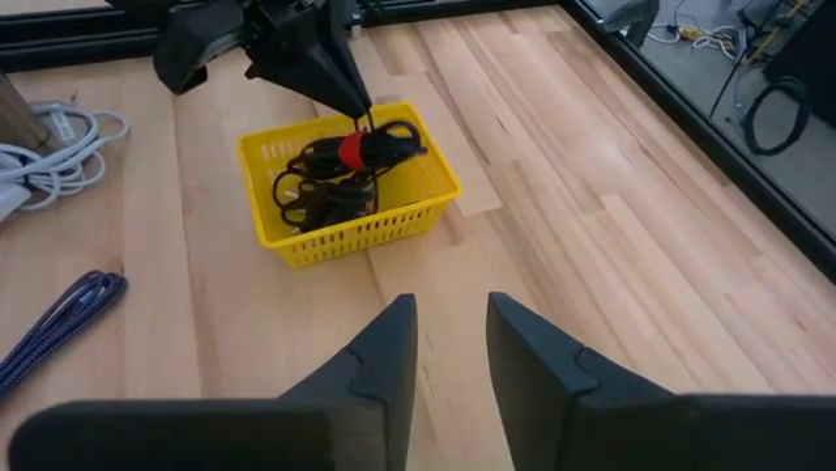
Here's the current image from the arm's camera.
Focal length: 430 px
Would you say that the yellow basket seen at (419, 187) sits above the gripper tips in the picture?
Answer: Yes.
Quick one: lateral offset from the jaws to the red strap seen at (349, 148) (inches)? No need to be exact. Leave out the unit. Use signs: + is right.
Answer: -2
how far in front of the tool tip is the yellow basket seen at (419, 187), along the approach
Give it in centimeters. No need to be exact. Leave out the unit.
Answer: 27
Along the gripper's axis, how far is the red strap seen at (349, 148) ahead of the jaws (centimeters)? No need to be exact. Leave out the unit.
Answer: 22
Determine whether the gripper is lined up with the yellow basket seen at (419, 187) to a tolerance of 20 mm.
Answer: No.
